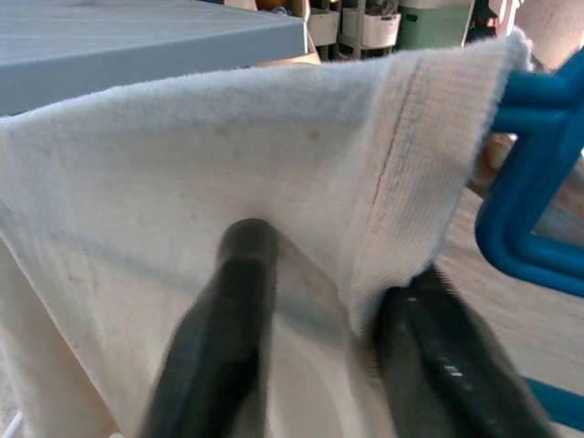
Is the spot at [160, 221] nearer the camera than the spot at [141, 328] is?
Yes
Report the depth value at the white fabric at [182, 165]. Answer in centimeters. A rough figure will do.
About 9 centimeters from the camera.
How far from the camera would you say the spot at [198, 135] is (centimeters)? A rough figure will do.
Around 8 centimeters.
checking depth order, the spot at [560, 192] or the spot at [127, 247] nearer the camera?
It's the spot at [560, 192].
